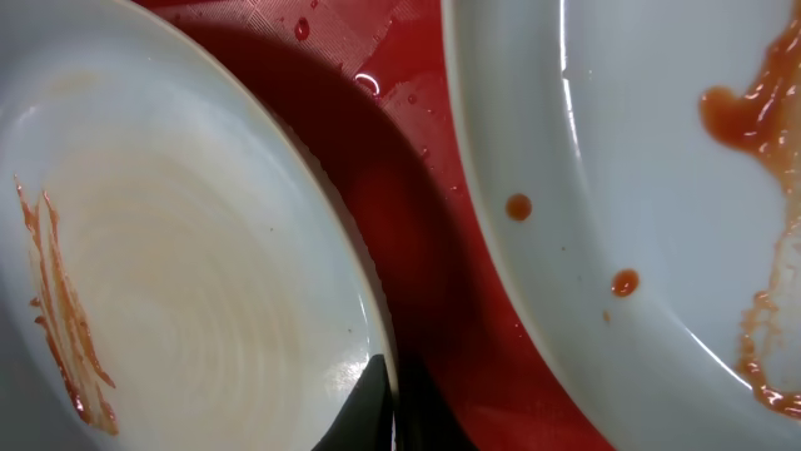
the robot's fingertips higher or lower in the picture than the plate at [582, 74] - Lower.
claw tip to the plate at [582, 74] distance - 2.9 inches.
